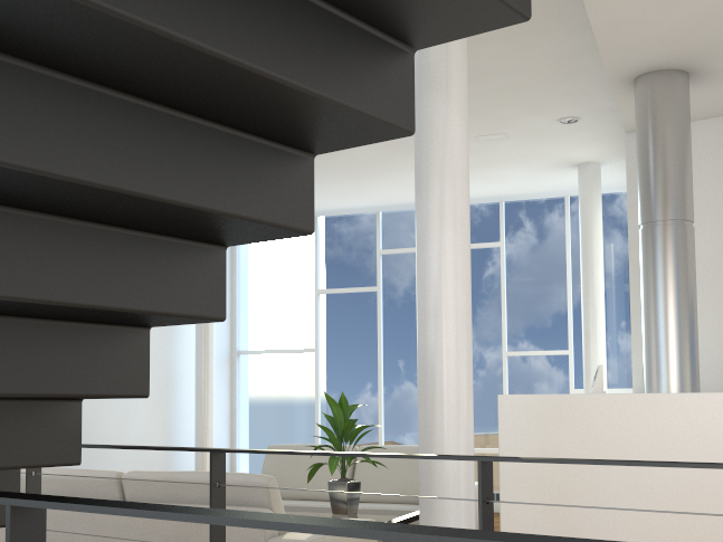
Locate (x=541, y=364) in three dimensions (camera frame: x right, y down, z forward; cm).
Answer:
(137, 72, 766)

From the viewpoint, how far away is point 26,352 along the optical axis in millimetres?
2017

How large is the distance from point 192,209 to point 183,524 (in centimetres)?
204

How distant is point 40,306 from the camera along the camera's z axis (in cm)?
182

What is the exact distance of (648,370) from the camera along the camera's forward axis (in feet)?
13.7

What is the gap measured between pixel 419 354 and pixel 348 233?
565 cm

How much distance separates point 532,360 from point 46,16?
6.67 metres

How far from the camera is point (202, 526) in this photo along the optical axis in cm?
349

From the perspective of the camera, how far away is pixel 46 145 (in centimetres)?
151

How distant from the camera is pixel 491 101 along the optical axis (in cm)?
532

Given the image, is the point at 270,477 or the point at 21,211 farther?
the point at 270,477

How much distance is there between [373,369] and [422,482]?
546 centimetres

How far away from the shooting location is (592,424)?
3.18m

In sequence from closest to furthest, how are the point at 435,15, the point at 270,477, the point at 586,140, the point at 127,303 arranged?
the point at 435,15, the point at 127,303, the point at 270,477, the point at 586,140

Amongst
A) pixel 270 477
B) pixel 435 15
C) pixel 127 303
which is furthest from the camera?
pixel 270 477

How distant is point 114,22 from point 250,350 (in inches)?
281

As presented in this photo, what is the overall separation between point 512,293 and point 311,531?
23.4 ft

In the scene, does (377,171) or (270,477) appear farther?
(377,171)

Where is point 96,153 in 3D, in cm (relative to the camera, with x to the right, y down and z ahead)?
(-43, -19, 159)

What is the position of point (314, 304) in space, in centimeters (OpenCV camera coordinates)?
(-39, 28, 831)

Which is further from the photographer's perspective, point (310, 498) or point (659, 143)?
point (310, 498)

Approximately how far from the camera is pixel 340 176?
6.92 m

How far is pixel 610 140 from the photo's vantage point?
614 centimetres
